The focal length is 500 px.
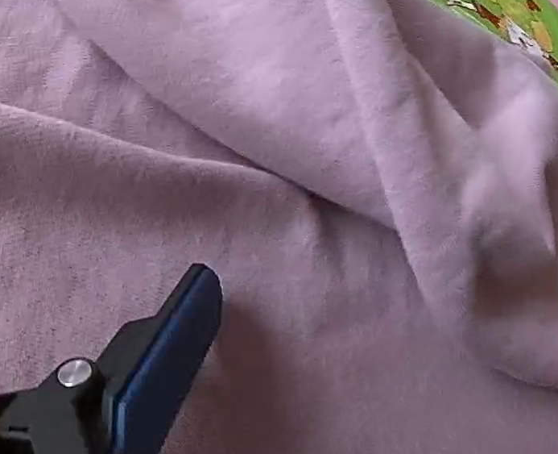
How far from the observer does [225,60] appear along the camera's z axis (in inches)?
5.46

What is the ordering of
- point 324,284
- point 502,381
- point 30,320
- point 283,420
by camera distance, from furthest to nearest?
point 502,381 > point 324,284 > point 283,420 > point 30,320

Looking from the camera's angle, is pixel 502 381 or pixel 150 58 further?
pixel 502 381

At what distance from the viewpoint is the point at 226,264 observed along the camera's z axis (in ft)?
0.42

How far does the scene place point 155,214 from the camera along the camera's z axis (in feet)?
0.39

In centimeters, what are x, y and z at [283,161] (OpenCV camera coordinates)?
(0.1, -1.8, 14.2)

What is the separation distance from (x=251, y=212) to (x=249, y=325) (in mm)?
30

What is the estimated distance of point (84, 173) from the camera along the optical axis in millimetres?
110

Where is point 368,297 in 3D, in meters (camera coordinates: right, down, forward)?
(0.026, 0.021, 0.146)

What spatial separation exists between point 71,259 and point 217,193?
4.3 centimetres

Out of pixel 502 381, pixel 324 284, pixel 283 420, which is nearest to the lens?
pixel 283 420

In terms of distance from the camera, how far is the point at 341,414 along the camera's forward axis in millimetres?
127

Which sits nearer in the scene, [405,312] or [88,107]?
[88,107]

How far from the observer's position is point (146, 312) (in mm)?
111

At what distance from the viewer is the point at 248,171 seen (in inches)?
5.38

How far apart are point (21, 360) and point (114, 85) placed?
0.249 ft

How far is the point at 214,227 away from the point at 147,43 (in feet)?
0.18

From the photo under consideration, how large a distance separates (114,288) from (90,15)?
2.99 inches

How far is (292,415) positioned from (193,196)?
2.36 inches

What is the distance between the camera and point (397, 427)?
134 mm

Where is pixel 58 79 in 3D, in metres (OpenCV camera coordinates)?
(-0.059, -0.035, 0.117)

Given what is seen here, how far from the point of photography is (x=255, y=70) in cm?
13.9

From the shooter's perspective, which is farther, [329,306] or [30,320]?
[329,306]
